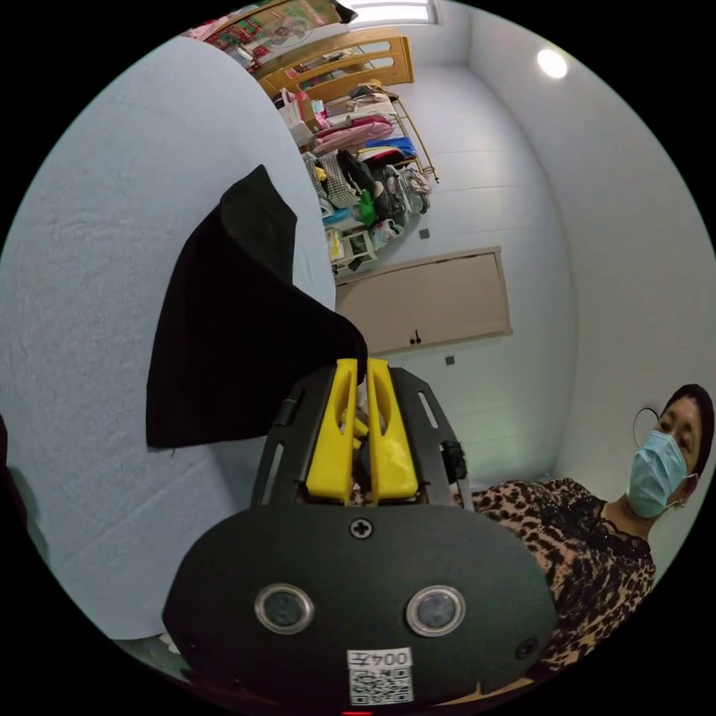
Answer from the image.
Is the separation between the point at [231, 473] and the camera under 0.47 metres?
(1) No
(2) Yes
2
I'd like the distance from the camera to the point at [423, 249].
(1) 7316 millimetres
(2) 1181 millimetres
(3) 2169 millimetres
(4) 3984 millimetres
3
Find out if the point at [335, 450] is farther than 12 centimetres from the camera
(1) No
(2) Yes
1
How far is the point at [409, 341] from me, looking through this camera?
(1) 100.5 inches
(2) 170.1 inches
1
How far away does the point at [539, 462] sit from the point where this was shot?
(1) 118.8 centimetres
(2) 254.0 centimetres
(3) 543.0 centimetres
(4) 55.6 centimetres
2
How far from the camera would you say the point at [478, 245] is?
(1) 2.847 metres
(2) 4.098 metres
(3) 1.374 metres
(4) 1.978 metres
4
